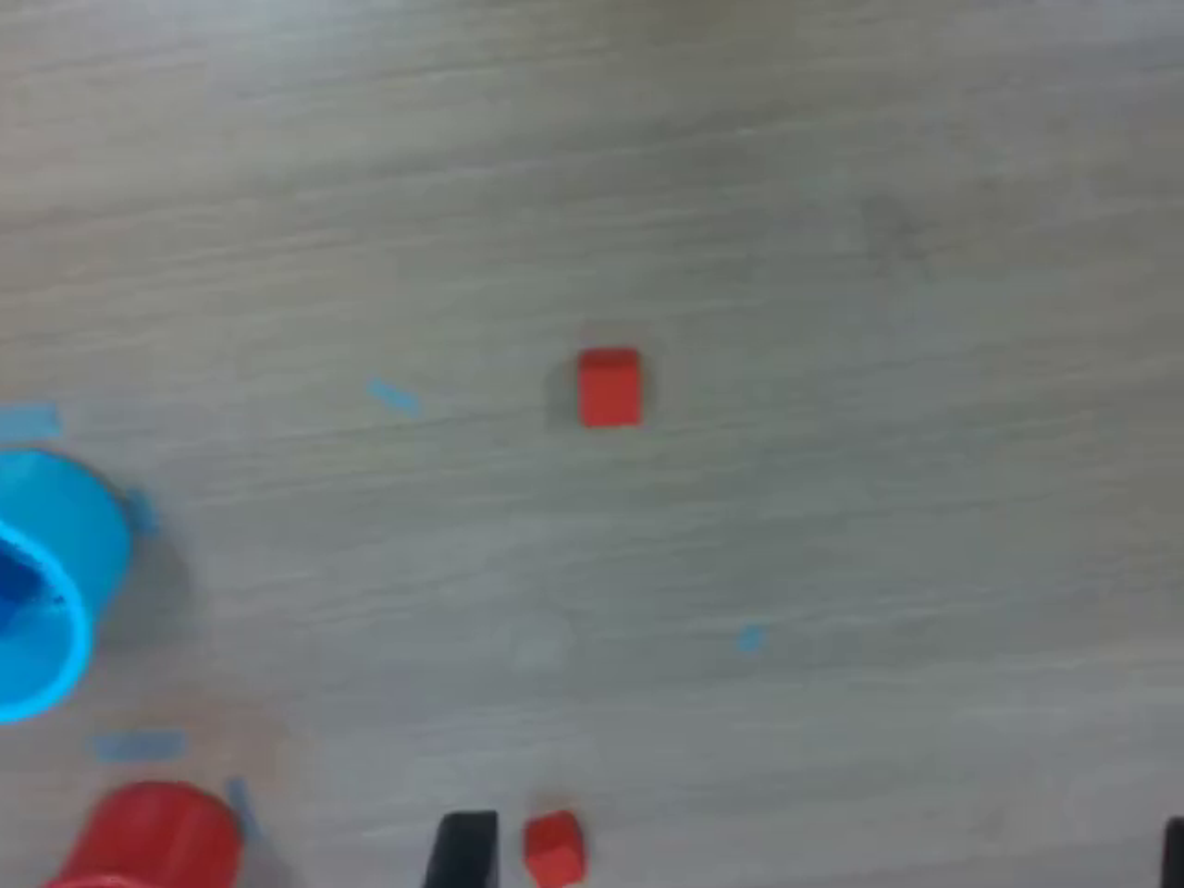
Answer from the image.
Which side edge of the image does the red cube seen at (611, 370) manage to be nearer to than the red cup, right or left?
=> Right.
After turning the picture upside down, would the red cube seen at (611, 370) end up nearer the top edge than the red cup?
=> No.
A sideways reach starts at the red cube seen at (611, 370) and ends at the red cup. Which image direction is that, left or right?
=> Left.
